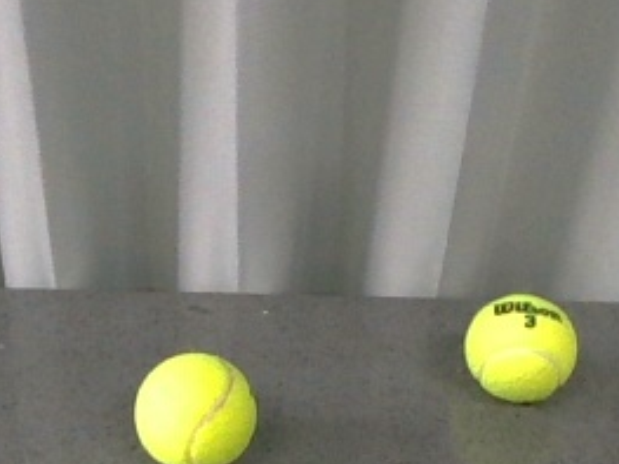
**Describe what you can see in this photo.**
Two yellow-green tennis balls sit apart from each other on a dark grey surface. The one on the right has Wilson and the number 3 printed on it, while the one on the left shows a curved seam. A pale grey curtain hangs behind them.

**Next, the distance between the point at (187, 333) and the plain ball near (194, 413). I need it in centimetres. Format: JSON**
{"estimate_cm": 17.6}

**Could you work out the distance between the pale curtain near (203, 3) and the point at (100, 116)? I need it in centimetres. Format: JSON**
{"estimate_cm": 10.8}

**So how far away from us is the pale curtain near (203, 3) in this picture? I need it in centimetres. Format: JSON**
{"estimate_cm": 62.4}

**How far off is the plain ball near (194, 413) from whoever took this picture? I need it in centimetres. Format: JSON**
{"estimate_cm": 48.6}

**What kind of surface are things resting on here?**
A flat, dark grey surface

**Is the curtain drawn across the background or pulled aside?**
It is drawn across the background, hanging in loose vertical folds.

